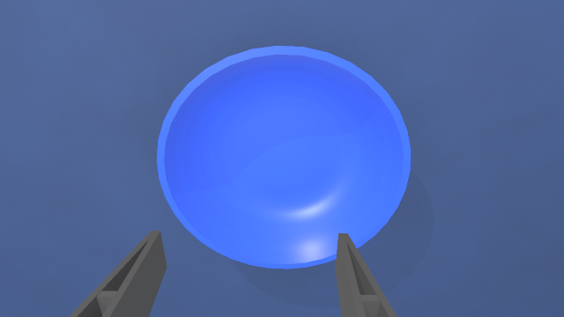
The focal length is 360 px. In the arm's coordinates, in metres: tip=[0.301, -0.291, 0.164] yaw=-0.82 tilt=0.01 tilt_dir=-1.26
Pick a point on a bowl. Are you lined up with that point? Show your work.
Bowl: at (283, 156)
Going straight down, the gripper lands at: (263, 143)
Gap right in the image ≈ 0.009 m
Gap up in the image ≈ -0.007 m
Image right, in the arm's axes = (cos(yaw), sin(yaw)) = (cos(-0.82), sin(-0.82)) = (0.682, -0.731)
Image up, in the arm's axes = (-sin(yaw), cos(yaw)) = (0.731, 0.682)
Move = gap right × image right + gap up × image up = 0.009 × (0.682, -0.731) + (-0.007) × (0.731, 0.682) = (0.001, -0.011) m
Target = tip + move = (0.301, -0.291) + (0.001, -0.011) = (0.302, -0.302) m
Distance to move = √(0.001² + (-0.011)²) = 0.011 m
Lined up (within 0.02 m)? 0.011 < 0.02, so yes
